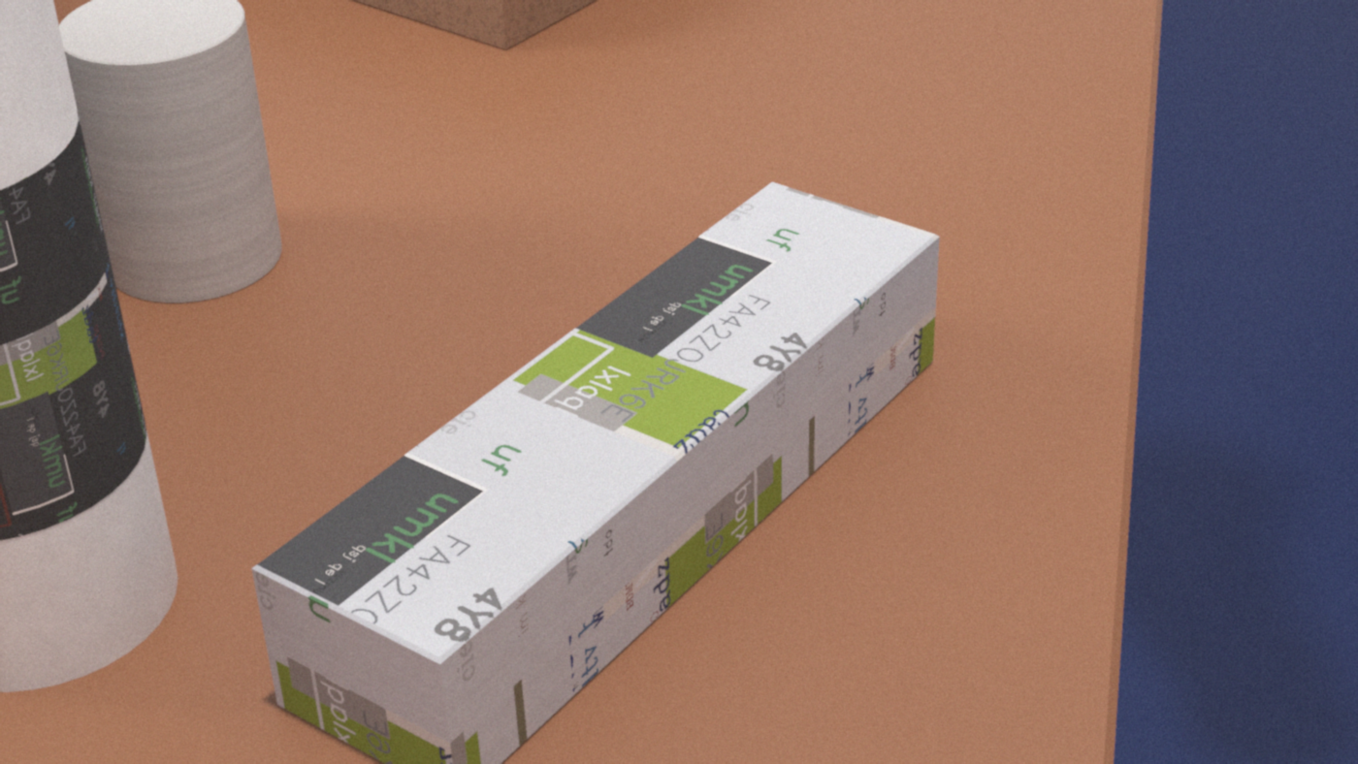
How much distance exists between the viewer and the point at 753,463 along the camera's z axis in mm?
458

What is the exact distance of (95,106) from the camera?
20.69 inches

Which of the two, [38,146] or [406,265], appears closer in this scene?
[38,146]

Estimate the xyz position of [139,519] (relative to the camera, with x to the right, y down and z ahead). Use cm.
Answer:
(-11.4, 2.9, 43.3)

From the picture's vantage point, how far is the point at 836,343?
18.64 inches

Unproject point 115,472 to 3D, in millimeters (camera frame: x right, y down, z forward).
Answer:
(-116, 19, 421)

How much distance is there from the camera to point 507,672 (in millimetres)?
401

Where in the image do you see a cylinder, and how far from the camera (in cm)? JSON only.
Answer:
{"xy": [174, 144], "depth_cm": 52.9}

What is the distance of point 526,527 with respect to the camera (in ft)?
1.35

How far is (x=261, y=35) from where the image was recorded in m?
0.69

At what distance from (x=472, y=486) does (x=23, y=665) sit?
0.10 meters

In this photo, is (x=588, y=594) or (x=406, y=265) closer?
(x=588, y=594)

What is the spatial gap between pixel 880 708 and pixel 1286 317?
1606mm

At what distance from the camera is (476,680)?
1.287 feet

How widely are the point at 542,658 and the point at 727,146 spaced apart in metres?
0.25

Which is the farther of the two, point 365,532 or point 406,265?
point 406,265

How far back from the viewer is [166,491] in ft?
1.60

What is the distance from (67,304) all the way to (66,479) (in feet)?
0.12
